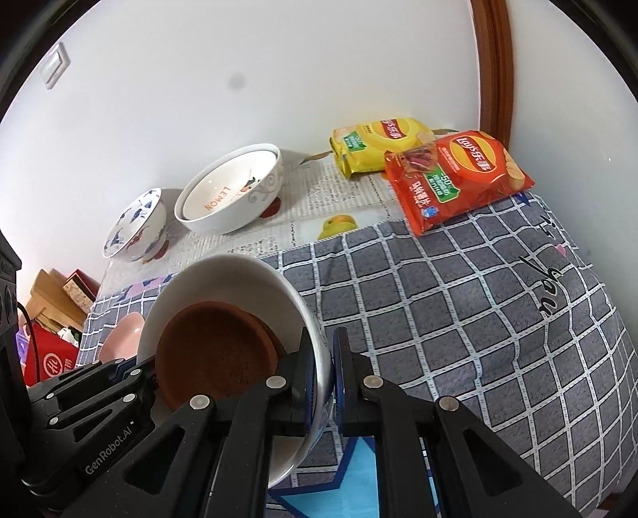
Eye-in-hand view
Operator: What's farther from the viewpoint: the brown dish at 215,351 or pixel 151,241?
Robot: The more distant is pixel 151,241.
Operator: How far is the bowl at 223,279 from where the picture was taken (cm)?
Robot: It's roughly 13.3 cm from the lens.
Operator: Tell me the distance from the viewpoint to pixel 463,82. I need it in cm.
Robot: Pixel 463,82 sits about 32.3 cm away.
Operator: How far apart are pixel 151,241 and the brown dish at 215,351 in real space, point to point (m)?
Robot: Looks like 0.377 m.
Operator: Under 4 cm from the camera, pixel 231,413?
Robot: No.
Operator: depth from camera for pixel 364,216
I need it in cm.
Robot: I'd estimate 30.0 cm.
